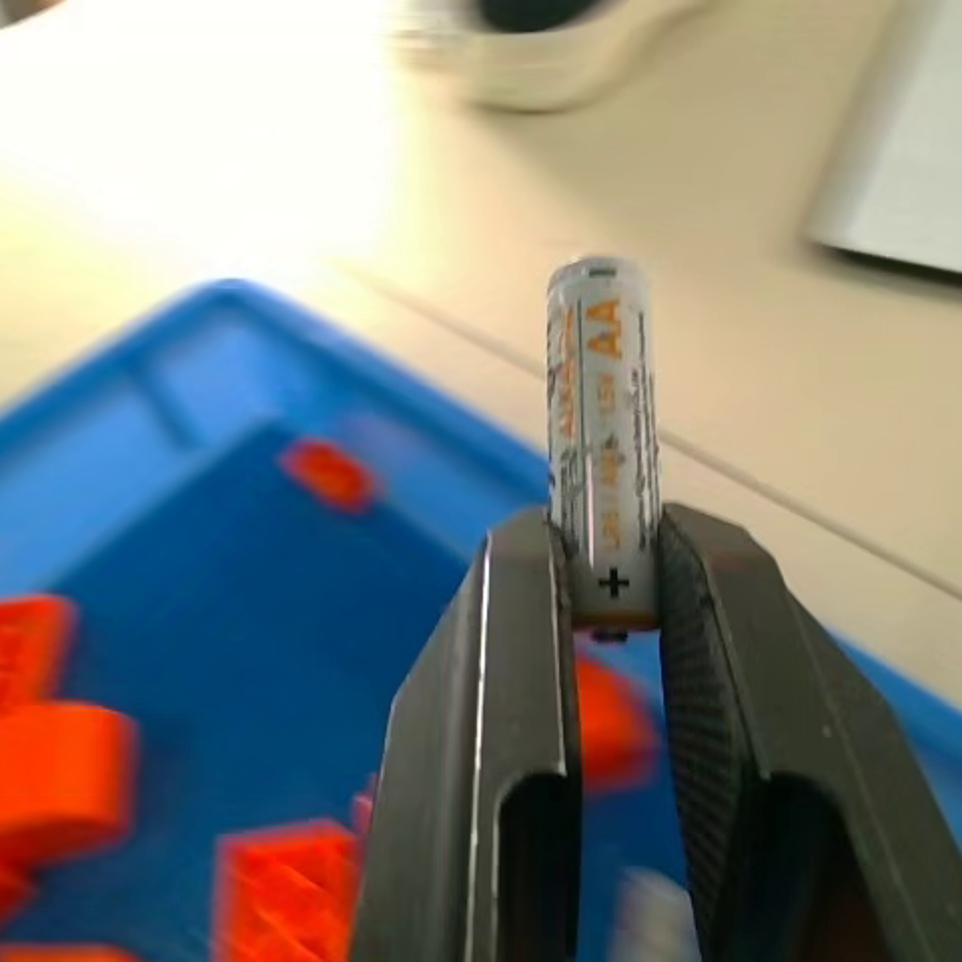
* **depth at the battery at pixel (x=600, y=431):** 10 cm
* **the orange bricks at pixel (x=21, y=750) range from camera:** 19 cm
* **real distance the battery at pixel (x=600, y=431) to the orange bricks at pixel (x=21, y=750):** 18 cm
